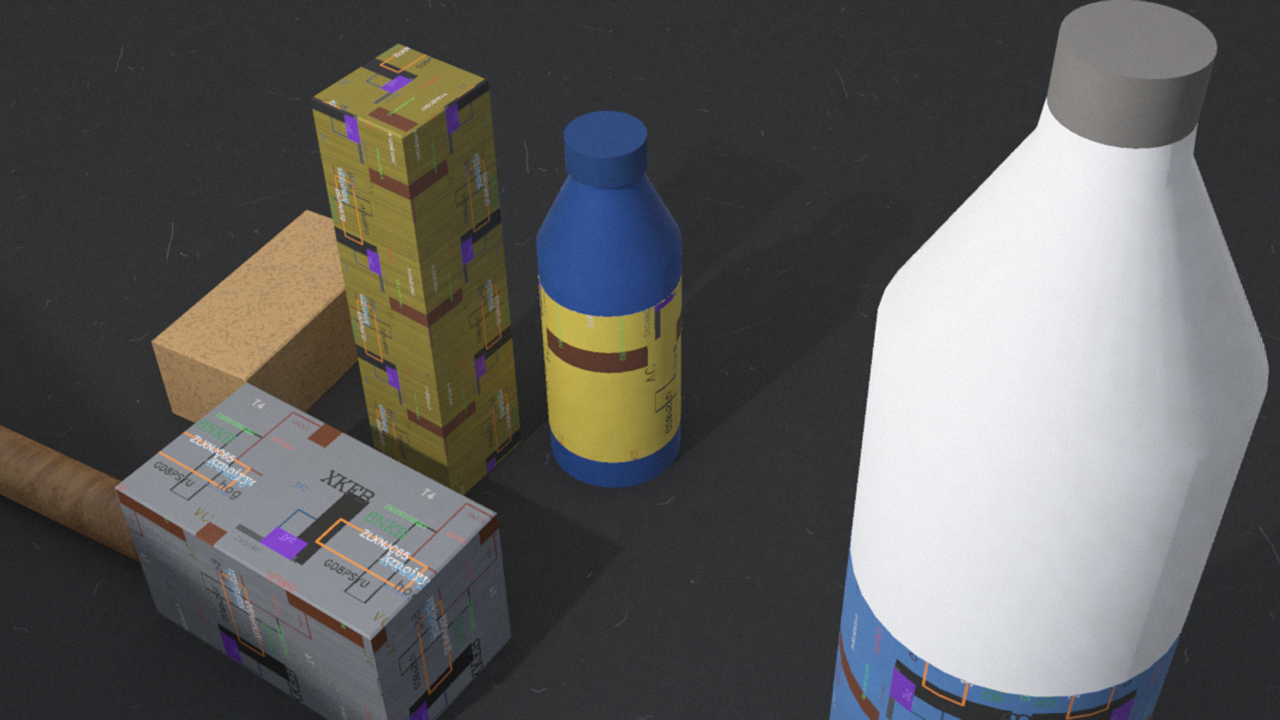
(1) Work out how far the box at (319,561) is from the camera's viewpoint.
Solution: ~52 cm.
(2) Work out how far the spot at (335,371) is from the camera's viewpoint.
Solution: ~69 cm.
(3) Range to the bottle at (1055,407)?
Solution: ~32 cm.
